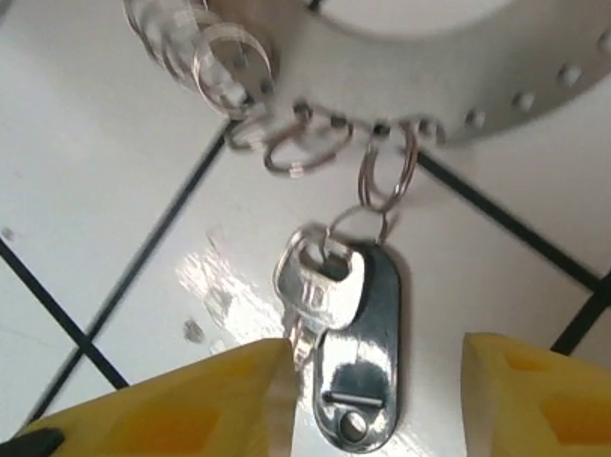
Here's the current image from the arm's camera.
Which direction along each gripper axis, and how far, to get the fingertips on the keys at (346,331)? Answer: Left: 0.6 cm, down: 3.2 cm and forward: 4.1 cm.
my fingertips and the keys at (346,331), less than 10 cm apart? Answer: Yes.
